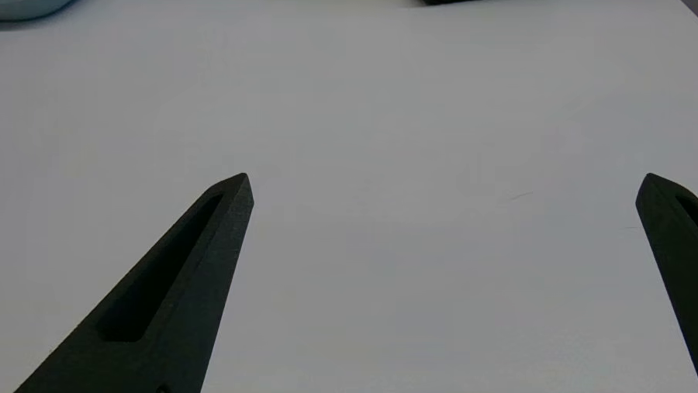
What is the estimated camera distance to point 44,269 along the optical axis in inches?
10.99

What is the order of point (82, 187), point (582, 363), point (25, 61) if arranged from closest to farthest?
point (582, 363) → point (82, 187) → point (25, 61)

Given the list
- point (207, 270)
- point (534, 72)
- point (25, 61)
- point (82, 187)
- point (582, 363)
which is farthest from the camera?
point (25, 61)

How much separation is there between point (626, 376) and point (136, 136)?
352 mm

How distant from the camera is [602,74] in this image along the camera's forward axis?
42.3 cm

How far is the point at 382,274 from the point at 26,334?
188 mm

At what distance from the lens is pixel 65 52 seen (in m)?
0.489

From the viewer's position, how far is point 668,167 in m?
0.331

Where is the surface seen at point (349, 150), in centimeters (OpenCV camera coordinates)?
(0.0, -3.1, 35.2)

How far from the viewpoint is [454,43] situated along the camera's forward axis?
469 mm

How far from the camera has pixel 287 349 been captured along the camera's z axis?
0.774 ft

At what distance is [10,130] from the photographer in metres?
0.388

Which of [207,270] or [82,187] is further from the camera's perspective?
[82,187]

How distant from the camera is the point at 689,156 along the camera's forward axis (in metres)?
0.340

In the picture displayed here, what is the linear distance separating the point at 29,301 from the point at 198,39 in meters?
0.315

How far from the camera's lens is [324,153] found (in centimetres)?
35.0

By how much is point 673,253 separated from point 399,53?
38.3cm

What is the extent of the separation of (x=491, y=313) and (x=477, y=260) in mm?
36

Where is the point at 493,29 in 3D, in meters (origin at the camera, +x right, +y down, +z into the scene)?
(0.141, -0.163, 0.491)

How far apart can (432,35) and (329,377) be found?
36.4cm

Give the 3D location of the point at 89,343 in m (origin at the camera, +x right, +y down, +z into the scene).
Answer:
(-0.040, 0.023, 0.074)

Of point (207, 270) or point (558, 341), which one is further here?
point (558, 341)

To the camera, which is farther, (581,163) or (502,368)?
(581,163)
